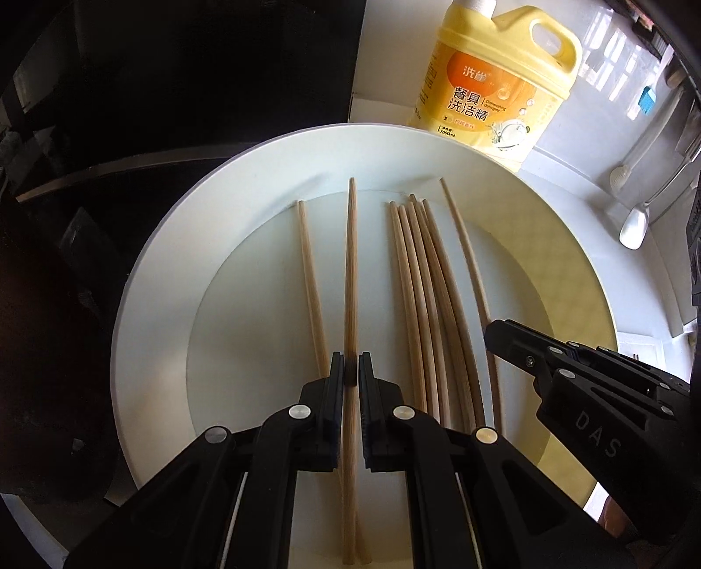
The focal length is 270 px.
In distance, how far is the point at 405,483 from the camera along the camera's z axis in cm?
12.0

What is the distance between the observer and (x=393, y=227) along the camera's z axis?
186mm

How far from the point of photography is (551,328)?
0.17 meters

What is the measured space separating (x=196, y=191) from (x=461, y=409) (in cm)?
19.1

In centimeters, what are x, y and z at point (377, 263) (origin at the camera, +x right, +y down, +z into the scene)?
(1.7, -1.9, 17.4)

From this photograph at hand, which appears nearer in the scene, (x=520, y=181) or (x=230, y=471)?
(x=230, y=471)

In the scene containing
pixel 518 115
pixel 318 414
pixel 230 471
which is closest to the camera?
pixel 230 471

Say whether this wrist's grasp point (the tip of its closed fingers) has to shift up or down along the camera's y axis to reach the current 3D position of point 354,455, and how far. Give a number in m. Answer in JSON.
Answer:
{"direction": "down", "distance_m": 0.050}

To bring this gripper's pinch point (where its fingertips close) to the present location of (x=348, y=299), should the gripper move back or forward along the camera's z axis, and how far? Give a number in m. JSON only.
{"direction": "forward", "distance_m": 0.024}

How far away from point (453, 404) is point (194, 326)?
0.16m

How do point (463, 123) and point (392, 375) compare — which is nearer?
point (392, 375)

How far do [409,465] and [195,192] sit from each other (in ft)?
0.48

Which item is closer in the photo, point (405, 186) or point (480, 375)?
point (480, 375)

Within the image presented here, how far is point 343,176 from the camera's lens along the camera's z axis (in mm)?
182

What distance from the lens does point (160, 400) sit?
9.8 cm

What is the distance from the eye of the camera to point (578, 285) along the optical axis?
5.75 inches

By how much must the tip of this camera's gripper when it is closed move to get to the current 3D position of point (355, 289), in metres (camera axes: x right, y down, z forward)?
(0.003, -0.036, 0.029)

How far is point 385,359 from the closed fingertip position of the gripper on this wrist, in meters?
0.03

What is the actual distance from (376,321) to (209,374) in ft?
0.34

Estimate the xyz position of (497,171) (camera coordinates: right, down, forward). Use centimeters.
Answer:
(10.7, -8.9, 16.0)

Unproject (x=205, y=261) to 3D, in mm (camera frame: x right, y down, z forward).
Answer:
(-87, -18, 143)

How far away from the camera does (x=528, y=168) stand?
11.91 inches

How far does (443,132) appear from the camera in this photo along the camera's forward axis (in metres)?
0.21

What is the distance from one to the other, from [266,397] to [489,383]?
0.445ft

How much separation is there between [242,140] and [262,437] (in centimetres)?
27.4

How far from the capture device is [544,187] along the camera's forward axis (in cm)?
29.8

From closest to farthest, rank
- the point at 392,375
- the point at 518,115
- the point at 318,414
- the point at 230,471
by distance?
1. the point at 230,471
2. the point at 318,414
3. the point at 392,375
4. the point at 518,115
